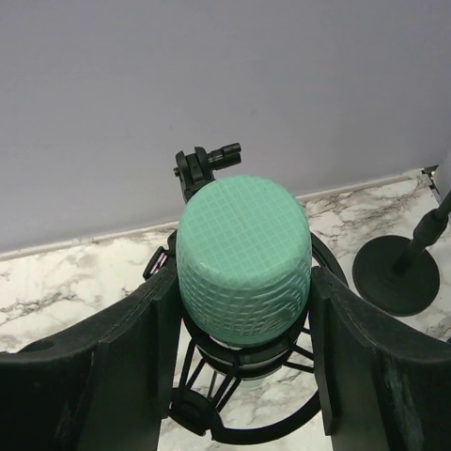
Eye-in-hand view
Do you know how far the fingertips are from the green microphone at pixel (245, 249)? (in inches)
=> 2.2 inches
